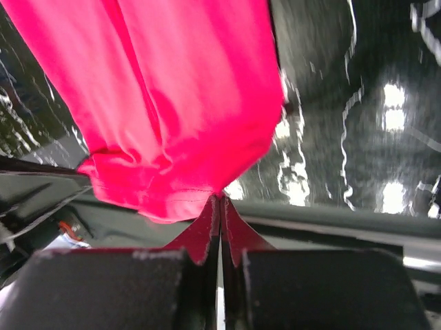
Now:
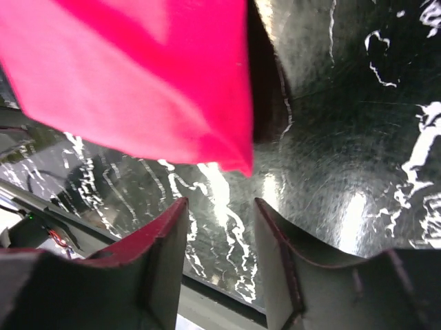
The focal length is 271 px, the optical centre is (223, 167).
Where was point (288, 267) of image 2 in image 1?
on the gripper
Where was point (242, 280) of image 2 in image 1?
[286, 164]
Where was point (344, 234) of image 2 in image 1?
out of view
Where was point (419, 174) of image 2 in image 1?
out of view
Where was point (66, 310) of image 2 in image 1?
on the gripper
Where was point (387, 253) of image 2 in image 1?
on the gripper
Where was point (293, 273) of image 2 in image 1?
on the gripper
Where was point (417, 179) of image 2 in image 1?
out of view
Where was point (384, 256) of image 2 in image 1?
on the gripper
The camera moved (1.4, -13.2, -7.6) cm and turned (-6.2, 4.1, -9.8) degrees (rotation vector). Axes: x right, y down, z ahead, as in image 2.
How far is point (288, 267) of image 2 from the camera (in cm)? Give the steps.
In image 1: it moves with the camera, so can't triangulate
Depth by eye ~ 7.2 cm
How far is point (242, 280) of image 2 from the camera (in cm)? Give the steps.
In image 1: (286, 164)
Lens distortion: small
With the camera's turn undone = (286, 164) rotated by (6.2, -4.1, 9.8) degrees = (268, 144)
Shift in y = 144 - 280 = -136 px
Pixels from centre = 144 - 167 = -23 px
Depth = (focal length * move down - pixels from centre * move ahead) / shift = (271 * (-13.2) - (-23) * (-7.6)) / (-136) = (-3577.2 - 174.8) / (-136) = -3752 / (-136) = 27.6 cm
